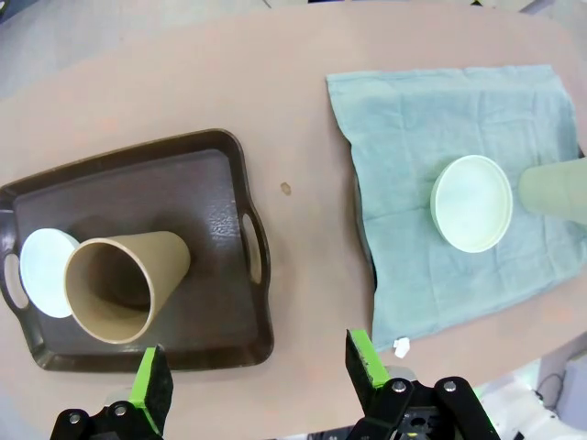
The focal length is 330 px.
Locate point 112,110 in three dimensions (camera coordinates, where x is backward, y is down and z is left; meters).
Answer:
(-0.379, -0.153, 0.228)

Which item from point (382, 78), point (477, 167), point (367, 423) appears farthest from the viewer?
point (382, 78)

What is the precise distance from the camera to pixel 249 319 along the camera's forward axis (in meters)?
0.407

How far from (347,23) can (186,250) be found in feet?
1.166

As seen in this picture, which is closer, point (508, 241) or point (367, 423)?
point (367, 423)

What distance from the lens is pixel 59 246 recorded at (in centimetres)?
35.2

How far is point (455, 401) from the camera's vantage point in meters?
0.083

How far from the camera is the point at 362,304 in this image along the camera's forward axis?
41.2cm

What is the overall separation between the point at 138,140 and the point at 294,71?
21.4cm

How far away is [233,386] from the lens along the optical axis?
42.0cm

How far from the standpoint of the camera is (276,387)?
42.2cm

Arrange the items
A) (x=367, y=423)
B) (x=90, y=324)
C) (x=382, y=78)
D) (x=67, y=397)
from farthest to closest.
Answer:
(x=67, y=397), (x=382, y=78), (x=90, y=324), (x=367, y=423)

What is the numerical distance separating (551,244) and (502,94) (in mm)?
240

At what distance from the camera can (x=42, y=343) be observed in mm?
405

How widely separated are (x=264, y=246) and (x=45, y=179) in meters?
0.315

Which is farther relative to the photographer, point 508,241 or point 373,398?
point 508,241

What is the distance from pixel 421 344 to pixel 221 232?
312mm

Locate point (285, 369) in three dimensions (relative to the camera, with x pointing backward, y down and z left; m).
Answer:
(-0.419, 0.191, 0.000)

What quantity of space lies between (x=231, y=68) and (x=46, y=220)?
33.1 centimetres

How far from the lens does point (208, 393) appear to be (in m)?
0.421

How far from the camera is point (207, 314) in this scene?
1.329 ft

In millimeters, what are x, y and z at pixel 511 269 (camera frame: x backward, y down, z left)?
(-398, 61, -322)
